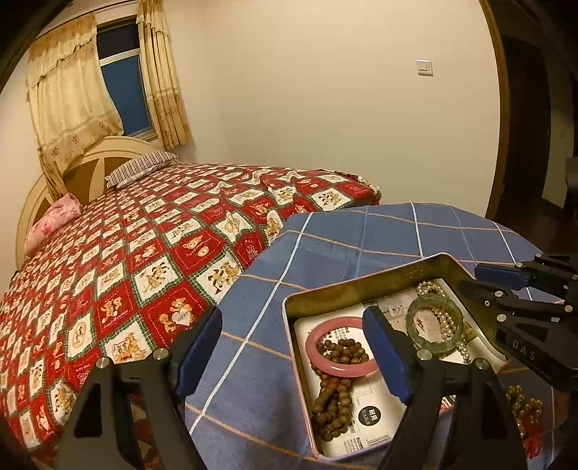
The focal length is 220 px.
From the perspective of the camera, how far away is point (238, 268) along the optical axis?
335 mm

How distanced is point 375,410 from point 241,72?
231.7 cm

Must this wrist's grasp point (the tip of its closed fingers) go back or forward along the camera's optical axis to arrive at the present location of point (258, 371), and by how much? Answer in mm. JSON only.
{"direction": "forward", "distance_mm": 54}

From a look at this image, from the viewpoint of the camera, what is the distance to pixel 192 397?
0.159 metres

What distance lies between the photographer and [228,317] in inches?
9.51

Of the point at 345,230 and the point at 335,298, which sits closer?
the point at 335,298

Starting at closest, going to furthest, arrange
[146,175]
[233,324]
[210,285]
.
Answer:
1. [233,324]
2. [210,285]
3. [146,175]

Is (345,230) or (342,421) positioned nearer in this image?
(342,421)

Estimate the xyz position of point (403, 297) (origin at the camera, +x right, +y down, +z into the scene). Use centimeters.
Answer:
(13.2, 5.6, 23.4)

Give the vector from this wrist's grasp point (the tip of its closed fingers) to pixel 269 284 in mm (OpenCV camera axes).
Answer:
(-28, 10, 146)

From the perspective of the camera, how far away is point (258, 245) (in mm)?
371

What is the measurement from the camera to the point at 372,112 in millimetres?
1131

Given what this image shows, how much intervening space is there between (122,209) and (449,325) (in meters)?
1.128

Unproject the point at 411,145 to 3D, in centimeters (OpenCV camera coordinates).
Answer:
(71.9, -62.4, 109.0)

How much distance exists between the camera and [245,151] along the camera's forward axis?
2.121m

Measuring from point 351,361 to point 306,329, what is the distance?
6.4cm

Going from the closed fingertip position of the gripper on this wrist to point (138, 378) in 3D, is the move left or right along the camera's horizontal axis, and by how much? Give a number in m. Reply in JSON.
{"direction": "left", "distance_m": 0.057}

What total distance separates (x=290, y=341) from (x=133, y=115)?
2350 millimetres

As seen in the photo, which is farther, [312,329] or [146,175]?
[146,175]

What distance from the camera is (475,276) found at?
0.509 ft

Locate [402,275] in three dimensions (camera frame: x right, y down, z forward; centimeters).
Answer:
(12.3, 2.9, 22.4)

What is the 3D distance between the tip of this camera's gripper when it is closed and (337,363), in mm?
77

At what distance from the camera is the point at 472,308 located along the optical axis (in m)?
0.182

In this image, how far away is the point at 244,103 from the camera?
1.747 meters

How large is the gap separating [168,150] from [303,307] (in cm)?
219.6

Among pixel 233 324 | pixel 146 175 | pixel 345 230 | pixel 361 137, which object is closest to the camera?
pixel 233 324

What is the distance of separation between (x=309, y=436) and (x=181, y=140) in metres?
2.286
